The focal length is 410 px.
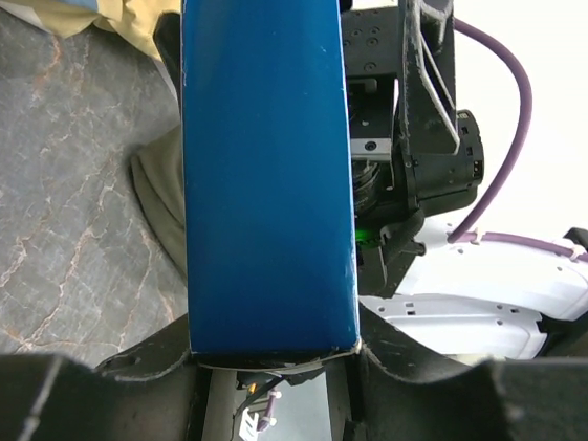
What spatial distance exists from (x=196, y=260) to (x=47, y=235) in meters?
0.275

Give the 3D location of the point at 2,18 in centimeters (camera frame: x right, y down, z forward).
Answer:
(-23.7, -16.5, 33.1)

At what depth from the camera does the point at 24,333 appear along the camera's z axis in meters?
0.257

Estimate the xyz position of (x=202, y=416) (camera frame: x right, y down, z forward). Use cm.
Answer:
(-1.9, 4.1, 8.3)

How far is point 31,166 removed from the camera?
30.8 centimetres

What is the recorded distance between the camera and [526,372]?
0.033m

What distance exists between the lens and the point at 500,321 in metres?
0.393

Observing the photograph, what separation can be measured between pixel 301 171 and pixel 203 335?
3.7cm

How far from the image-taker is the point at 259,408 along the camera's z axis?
0.500 metres

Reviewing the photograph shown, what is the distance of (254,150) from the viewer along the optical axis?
0.081 meters

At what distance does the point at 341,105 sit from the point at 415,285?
0.293m

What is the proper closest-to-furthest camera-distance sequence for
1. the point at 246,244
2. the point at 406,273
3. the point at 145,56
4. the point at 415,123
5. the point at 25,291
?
the point at 246,244, the point at 415,123, the point at 25,291, the point at 406,273, the point at 145,56

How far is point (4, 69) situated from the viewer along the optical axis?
31.4 cm

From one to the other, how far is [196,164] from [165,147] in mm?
373

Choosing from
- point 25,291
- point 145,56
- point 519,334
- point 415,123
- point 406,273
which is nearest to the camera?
point 415,123

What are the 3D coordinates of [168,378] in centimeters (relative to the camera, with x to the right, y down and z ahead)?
(-1.9, 2.4, 6.2)

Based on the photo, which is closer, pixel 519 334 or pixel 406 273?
pixel 406 273

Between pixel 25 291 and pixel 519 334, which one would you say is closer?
pixel 25 291

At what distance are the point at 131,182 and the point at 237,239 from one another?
37.6 centimetres

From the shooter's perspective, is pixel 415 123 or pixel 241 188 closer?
pixel 241 188

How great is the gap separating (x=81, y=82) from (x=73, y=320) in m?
0.236

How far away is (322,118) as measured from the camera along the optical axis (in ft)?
0.269

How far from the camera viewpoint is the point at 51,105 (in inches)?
13.79
